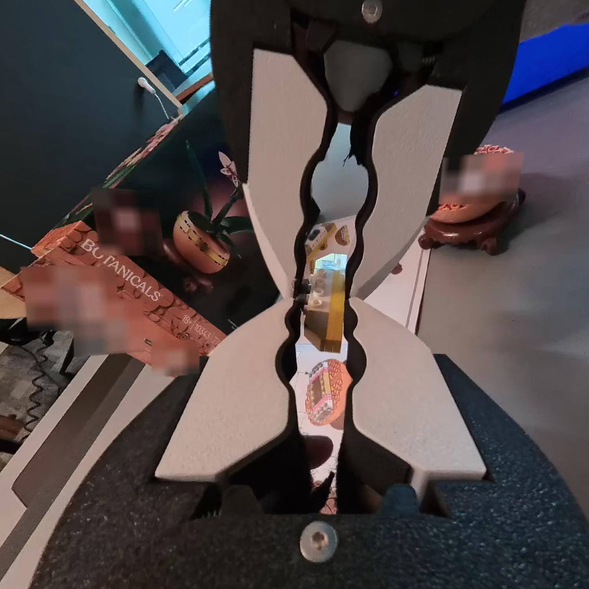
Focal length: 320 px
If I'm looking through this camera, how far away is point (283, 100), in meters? 0.112 m
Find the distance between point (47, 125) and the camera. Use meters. 0.358 m
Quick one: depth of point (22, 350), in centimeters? 323.7 cm
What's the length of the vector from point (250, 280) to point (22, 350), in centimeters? 388.3 cm
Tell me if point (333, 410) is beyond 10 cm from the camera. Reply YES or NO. YES
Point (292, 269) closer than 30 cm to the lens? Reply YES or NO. YES
